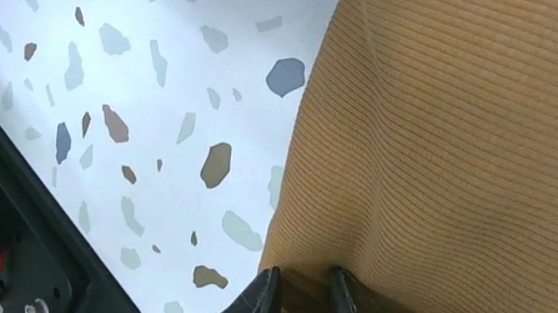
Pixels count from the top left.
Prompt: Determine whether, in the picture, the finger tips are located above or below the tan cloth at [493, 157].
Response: below

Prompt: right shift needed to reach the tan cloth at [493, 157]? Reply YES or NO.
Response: YES

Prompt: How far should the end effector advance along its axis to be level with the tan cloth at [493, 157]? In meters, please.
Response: 0.005m

